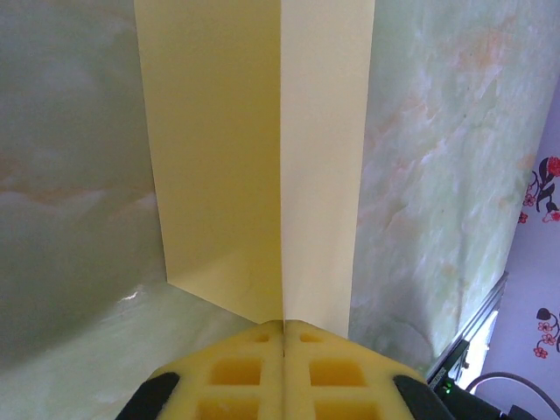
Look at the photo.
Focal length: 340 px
<question>To line the hand up with the yellow paper @ (213, 56), how far left or right, and how far up or down? [millimetres]</question>
<answer>Left 16 mm / up 65 mm.</answer>
<question>What is the projected distance from the fingertips to the yellow paper @ (213, 56) along the approach direction? [millimetres]</question>
<answer>~13 mm.</answer>
